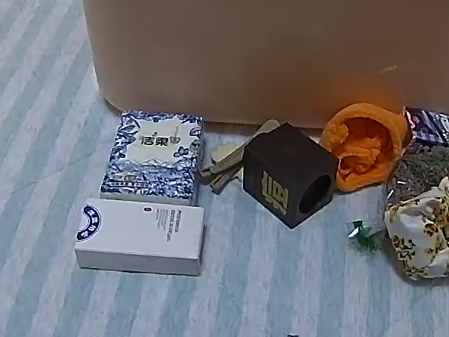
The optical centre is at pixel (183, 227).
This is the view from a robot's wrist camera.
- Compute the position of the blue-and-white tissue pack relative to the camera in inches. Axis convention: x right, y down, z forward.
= (-0.6, -1.2, 11.5)
